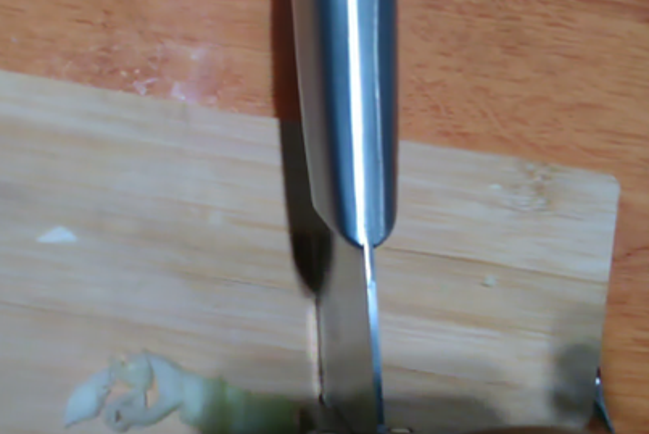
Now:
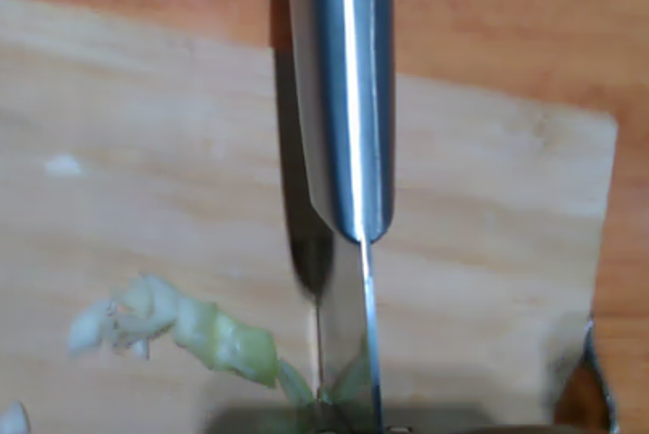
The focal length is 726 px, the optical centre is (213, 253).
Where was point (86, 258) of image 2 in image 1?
[82, 331]
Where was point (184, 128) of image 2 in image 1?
[179, 196]
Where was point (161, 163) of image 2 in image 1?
[157, 233]
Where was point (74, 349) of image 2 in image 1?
[72, 423]
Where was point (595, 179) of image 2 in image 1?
[598, 239]
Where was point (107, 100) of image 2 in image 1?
[100, 170]
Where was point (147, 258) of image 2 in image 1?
[144, 330]
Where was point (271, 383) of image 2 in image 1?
out of view
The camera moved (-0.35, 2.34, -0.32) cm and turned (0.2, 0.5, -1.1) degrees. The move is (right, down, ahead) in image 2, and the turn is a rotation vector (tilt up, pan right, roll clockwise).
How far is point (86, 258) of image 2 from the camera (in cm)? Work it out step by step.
Same point in image 1: (82, 331)
Lens distortion: small
With the camera's turn undone = (82, 331) rotated by (-0.2, -0.5, 1.1) degrees = (74, 331)
Shift in y = 331 - 258 = 73 px
Pixels from centre = 331 - 253 = 78 px
Depth = (focal length × move down - pixels from centre × move ahead) / shift = (726 × 2.34 - 78 × (-0.32)) / 73 = (1698.84 - (-24.96)) / 73 = 1723.8 / 73 = 23.6 cm
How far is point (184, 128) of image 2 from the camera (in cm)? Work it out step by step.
Same point in image 1: (179, 196)
Lens distortion: small
With the camera's turn undone = (179, 196) rotated by (-0.2, -0.5, 1.1) degrees = (174, 198)
Shift in y = 198 - 128 = 70 px
Pixels from centre = 198 - 253 = -55 px
Depth = (focal length × move down - pixels from centre × move ahead) / shift = (726 × 2.34 - (-55) × (-0.32)) / 70 = (1698.84 - 17.6) / 70 = 1681.24 / 70 = 24.0 cm
